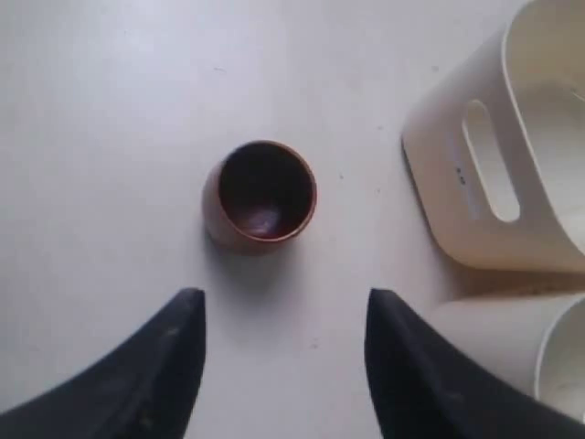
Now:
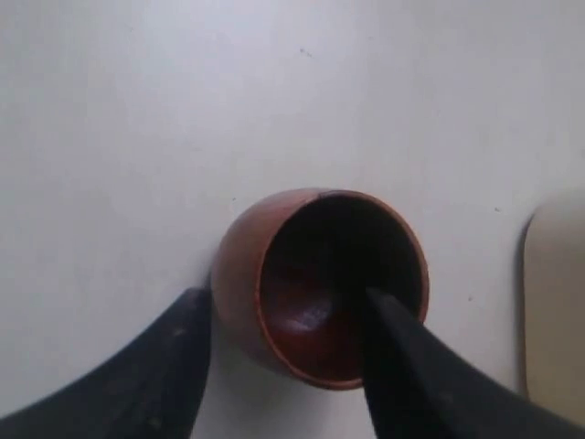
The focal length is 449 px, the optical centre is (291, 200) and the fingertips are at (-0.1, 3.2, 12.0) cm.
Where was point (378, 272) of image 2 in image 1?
[293, 184]
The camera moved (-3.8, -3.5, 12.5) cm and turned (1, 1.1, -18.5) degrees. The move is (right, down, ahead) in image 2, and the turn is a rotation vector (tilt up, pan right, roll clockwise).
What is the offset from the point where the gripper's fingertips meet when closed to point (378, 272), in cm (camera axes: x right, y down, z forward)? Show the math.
Match in image 1: (293, 184)
Lens distortion: small
With the camera's turn undone = (293, 184) rotated by (-1, -1.1, 18.5) degrees = (288, 192)
Parallax in x = 288 - 378 = -90 px
Pixels from centre = 288 - 291 = -3 px
Depth = (focal length · move right - pixels from centre · move ahead) / parallax = (449 · (-3.8) - (-3) · 12.5) / (-90) = (-1706.2 - (-37.5)) / (-90) = -1668.7 / (-90) = 18.5 cm
Right of the camera = (x - centre x) · depth / focal length = (378 - 291) · 18.5 / 449 = 3.6 cm
Down from the camera = (y - centre y) · depth / focal length = (272 - 200) · 18.5 / 449 = 3.0 cm
From the fingertips = (right, down, depth) - fingertips = (3.6, 3.0, 18.5) - (-0.1, 3.2, 12.0) = (3.7, -0.2, 6.5) cm
If I closed now, would that point be between the fingertips? no
